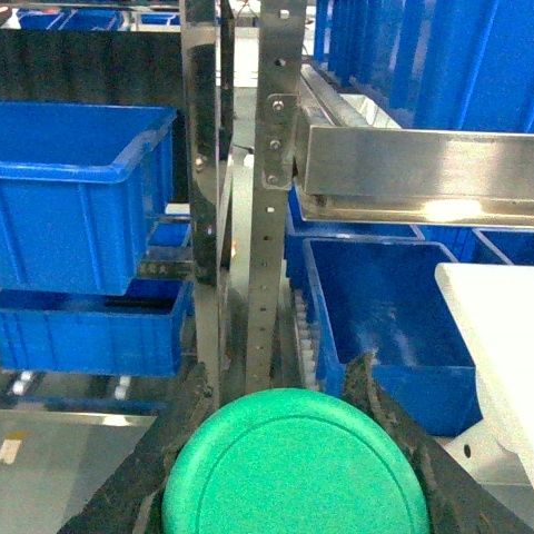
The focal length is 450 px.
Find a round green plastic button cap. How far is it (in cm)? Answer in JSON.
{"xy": [288, 461], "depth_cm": 7.0}
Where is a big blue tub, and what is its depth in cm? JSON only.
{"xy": [11, 195], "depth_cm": 46.5}
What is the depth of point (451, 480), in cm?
6.6
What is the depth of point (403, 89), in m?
0.45
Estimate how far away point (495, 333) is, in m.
0.46
